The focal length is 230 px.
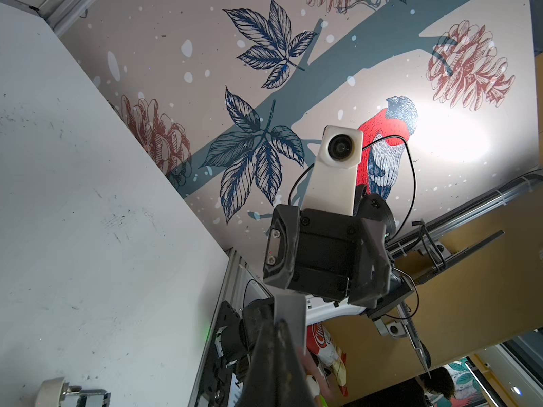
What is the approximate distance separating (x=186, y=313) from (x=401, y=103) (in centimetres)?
68.5

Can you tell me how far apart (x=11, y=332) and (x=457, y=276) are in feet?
3.814

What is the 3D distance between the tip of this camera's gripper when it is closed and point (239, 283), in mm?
640

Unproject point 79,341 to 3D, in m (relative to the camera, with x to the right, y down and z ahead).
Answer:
(-0.240, 0.162, 0.292)

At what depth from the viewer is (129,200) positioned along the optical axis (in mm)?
474

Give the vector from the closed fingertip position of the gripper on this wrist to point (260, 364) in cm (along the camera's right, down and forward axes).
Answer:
(-0.3, -0.3, -2.5)

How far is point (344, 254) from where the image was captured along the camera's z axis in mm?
201

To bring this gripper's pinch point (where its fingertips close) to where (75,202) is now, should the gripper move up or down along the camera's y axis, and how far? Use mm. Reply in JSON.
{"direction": "up", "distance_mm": 51}

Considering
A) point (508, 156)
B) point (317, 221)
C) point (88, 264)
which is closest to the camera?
point (317, 221)

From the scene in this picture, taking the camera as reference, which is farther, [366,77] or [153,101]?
[153,101]

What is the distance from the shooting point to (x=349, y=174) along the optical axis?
21.5 cm

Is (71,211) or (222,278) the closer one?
(71,211)

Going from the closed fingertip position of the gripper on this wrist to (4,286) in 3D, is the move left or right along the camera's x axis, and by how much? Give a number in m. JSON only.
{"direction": "left", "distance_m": 0.294}

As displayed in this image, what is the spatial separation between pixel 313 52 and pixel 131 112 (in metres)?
0.506

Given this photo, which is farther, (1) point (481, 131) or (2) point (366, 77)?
(1) point (481, 131)

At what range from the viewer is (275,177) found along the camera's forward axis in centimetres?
67.6

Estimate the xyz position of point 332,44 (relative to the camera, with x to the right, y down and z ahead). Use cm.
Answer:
(14.5, -35.4, 53.8)

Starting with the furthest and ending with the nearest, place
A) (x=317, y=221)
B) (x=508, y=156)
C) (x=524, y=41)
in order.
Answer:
(x=508, y=156)
(x=524, y=41)
(x=317, y=221)

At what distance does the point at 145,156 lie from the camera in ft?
1.956

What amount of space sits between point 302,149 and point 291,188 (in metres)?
0.108

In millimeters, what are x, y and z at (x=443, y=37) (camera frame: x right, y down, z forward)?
(398, -361, 520)

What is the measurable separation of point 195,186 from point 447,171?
0.742 metres

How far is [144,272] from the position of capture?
424 mm

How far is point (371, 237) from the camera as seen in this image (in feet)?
0.520

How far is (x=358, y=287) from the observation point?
171 mm

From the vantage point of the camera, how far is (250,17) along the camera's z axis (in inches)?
20.89

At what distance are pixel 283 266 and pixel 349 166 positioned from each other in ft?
0.360
